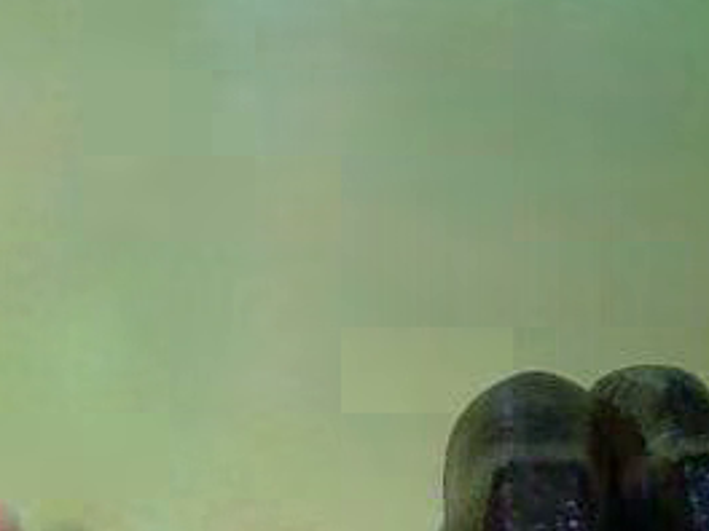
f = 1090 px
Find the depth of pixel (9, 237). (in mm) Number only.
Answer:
229
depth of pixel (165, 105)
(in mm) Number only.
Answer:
251
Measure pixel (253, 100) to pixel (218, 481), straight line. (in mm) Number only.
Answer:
96
